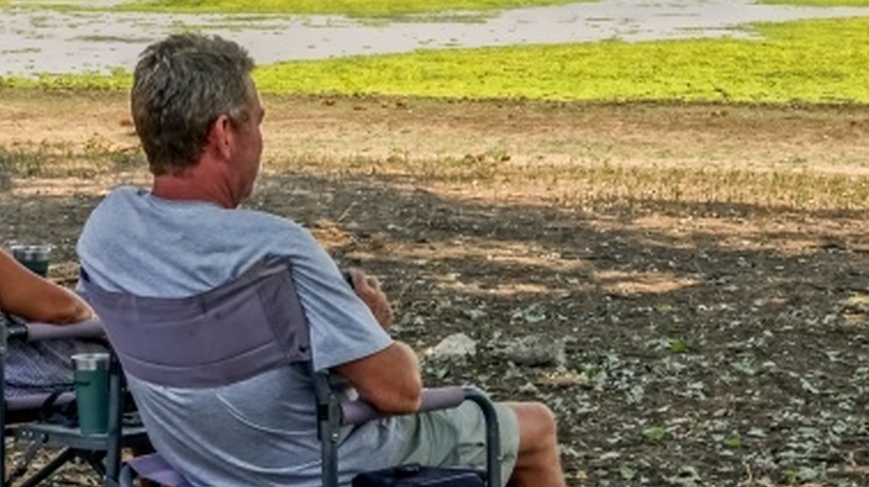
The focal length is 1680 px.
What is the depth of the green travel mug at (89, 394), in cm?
499.6
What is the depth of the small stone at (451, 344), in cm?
968.0
